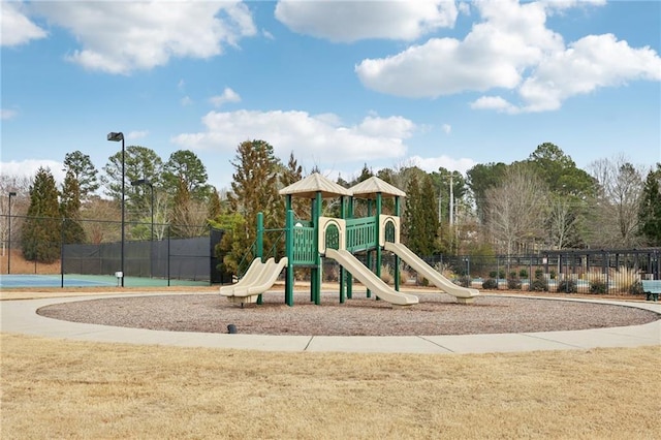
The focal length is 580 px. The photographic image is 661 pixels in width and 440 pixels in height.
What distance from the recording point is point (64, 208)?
52562 mm

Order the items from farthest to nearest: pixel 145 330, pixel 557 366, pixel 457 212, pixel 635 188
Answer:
pixel 457 212 → pixel 635 188 → pixel 145 330 → pixel 557 366

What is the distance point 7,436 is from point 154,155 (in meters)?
69.1

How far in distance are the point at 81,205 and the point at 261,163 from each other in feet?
128

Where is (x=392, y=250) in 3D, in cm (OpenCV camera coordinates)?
(199, 97, 1842)

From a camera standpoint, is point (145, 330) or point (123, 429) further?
point (145, 330)

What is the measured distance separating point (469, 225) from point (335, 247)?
117 feet

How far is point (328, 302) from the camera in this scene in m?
17.5

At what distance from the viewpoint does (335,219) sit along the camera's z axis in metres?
17.0

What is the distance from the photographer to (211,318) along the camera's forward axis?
12195 millimetres

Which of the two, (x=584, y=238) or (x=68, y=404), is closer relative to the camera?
(x=68, y=404)

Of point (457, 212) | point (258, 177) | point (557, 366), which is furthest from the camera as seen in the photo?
point (457, 212)

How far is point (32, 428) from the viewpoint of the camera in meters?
4.35

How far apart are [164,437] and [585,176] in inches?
2633

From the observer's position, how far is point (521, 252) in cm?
5200

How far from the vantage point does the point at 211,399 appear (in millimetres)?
5137

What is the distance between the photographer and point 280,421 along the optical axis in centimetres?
448

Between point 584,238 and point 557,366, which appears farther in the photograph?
point 584,238

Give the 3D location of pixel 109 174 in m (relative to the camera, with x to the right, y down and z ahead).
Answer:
(-26.35, -5.49, 69.12)

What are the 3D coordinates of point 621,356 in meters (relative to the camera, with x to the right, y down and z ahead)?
(3.74, 1.76, 7.44)

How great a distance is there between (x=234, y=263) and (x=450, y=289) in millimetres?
12608

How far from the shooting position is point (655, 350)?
803 cm

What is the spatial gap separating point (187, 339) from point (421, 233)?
31.9 metres
